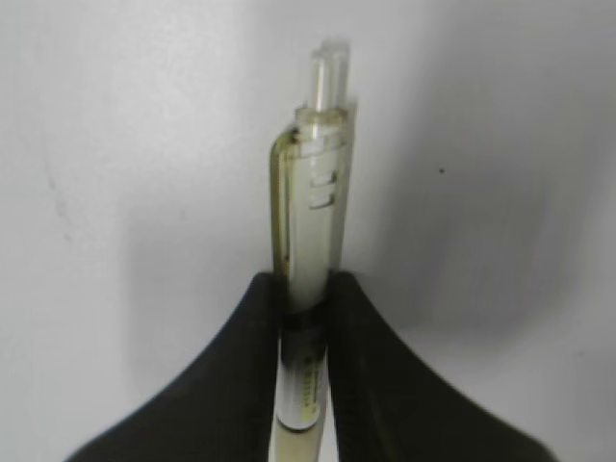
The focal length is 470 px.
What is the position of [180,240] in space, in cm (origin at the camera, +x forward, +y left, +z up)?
(10.5, 2.9, -0.6)

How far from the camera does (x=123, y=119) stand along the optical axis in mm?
93

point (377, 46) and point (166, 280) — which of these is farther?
point (166, 280)

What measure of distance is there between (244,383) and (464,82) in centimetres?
6.5

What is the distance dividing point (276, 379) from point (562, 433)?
0.083 m

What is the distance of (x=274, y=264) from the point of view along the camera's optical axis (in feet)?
0.348

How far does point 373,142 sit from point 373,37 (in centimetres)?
2.0

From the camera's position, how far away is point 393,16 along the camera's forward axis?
83 millimetres

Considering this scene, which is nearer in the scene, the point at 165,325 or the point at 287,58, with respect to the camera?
the point at 287,58

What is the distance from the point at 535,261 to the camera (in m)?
0.105

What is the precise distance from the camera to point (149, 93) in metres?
0.090

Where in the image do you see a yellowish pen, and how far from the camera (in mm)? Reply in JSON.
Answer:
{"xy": [317, 192], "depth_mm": 95}

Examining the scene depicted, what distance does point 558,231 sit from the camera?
101mm

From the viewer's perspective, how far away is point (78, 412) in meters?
0.131

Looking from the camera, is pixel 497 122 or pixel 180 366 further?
pixel 180 366

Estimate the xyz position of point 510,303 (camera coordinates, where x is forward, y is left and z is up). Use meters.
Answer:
(0.110, -0.046, -0.021)

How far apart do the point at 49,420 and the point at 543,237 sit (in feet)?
0.451

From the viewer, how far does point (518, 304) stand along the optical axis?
0.110 metres
